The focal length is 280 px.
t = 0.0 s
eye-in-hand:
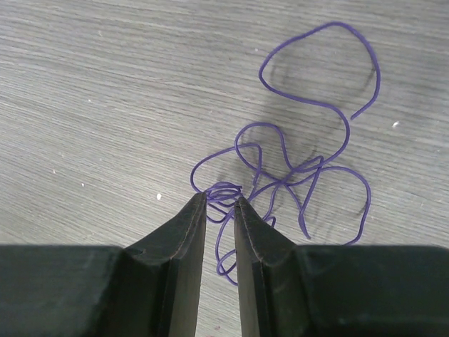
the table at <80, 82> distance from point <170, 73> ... 82mm
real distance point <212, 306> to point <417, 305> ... 238mm
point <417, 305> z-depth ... 31mm
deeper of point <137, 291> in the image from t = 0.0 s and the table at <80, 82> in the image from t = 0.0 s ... the table at <80, 82> in the image from t = 0.0 s
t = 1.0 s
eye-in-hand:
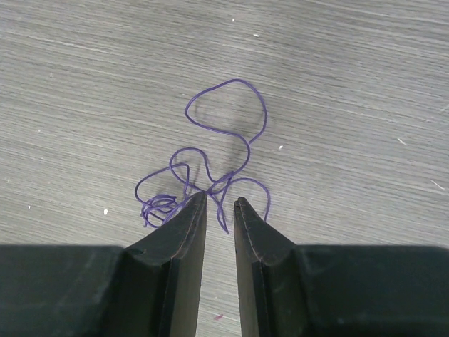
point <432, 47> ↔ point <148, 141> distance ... 235mm
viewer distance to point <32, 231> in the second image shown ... 278mm
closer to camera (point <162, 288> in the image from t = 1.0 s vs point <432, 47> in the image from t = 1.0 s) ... point <162, 288> in the image from t = 1.0 s
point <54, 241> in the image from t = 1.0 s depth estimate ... 278mm
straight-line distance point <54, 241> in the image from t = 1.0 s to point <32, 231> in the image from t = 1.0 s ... 25mm
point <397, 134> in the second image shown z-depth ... 221mm
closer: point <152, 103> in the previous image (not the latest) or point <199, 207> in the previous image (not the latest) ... point <199, 207> in the previous image (not the latest)
